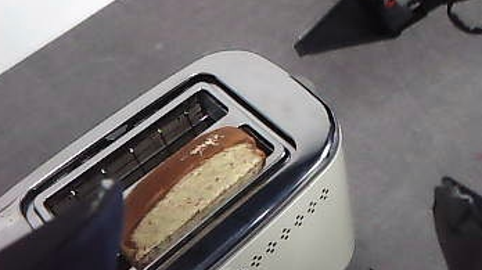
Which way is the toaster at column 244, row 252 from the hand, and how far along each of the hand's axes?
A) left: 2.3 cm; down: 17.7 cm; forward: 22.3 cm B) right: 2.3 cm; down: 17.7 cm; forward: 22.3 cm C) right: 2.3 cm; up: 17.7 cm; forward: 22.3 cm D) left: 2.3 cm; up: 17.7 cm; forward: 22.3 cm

A

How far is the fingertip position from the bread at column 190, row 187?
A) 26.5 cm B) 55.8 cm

A

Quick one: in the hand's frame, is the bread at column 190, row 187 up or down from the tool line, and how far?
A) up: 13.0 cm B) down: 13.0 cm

B

